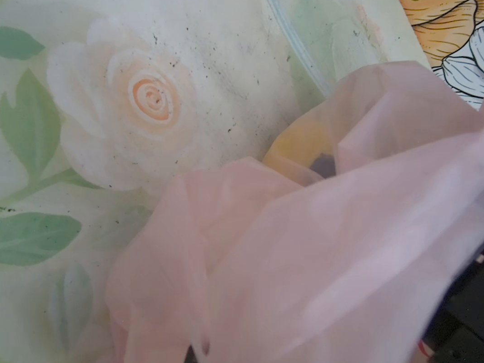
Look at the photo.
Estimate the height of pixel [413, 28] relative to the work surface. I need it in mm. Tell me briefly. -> Measured up from the work surface, pixel [413, 28] is at 0 millimetres.
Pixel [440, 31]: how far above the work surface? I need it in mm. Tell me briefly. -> Pixel [440, 31] is 26 millimetres above the work surface.
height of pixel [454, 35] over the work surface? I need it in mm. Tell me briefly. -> Pixel [454, 35] is 38 millimetres above the work surface.
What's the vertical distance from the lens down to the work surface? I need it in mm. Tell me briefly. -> The lens's height over the work surface is 163 millimetres.
